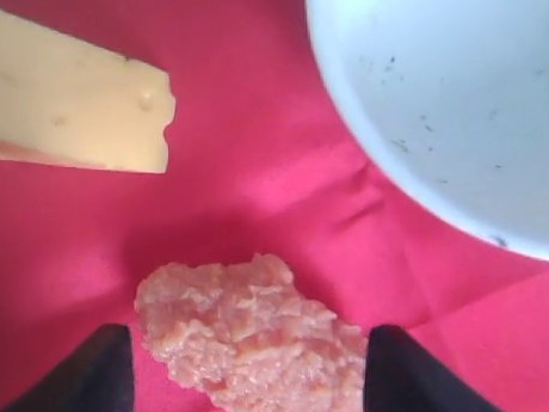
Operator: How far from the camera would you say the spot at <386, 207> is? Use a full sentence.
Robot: The spot at <386, 207> lies at roughly 18.5cm from the camera.
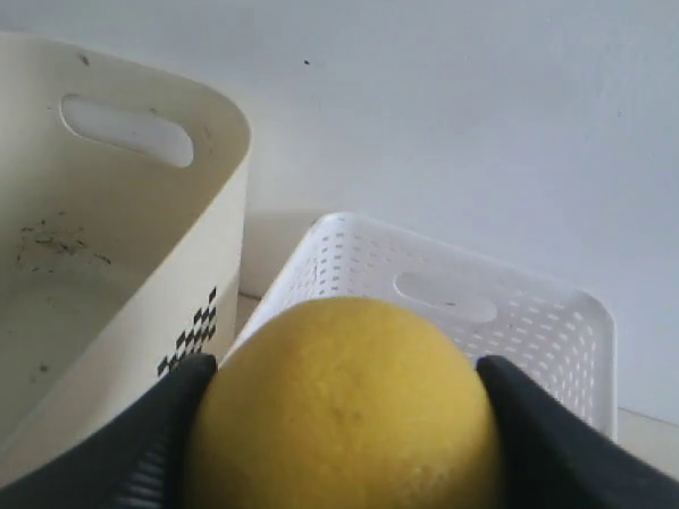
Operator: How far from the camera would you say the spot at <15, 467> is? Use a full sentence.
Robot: The spot at <15, 467> lies at roughly 13.5cm from the camera.
